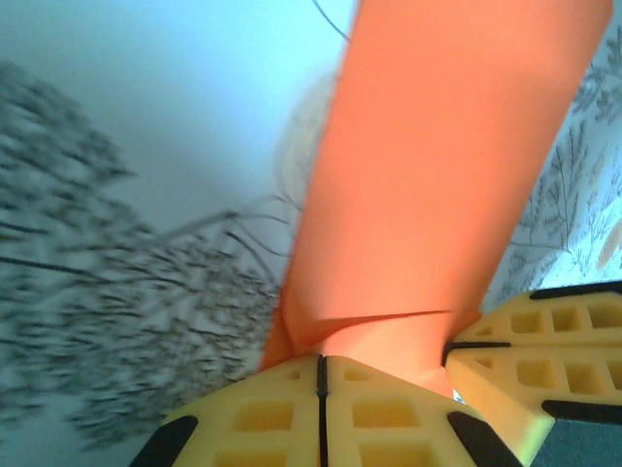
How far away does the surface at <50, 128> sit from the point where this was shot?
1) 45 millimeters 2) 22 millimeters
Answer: 1)
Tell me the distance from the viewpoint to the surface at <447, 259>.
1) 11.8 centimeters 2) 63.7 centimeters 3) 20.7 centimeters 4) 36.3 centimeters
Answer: 1)
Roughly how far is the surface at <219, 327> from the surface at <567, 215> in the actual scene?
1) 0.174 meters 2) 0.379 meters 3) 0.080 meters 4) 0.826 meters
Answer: 1)
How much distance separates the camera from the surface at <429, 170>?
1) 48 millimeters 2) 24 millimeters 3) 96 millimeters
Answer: 3)
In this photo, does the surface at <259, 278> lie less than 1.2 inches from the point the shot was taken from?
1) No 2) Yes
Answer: 1)
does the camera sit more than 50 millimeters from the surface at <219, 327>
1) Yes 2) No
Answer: 1)
